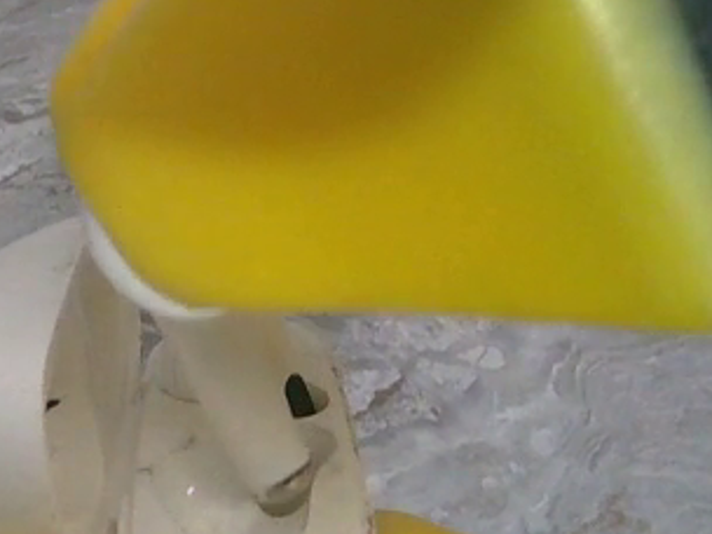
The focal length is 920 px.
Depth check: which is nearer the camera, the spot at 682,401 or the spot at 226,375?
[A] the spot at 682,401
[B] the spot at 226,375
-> [B]
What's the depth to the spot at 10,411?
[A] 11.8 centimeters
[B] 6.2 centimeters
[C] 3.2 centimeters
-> [B]
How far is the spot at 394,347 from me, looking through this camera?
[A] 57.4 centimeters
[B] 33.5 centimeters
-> [B]
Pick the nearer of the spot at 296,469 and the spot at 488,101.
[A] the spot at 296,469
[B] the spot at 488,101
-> [B]
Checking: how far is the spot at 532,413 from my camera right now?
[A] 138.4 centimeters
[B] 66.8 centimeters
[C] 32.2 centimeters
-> [C]
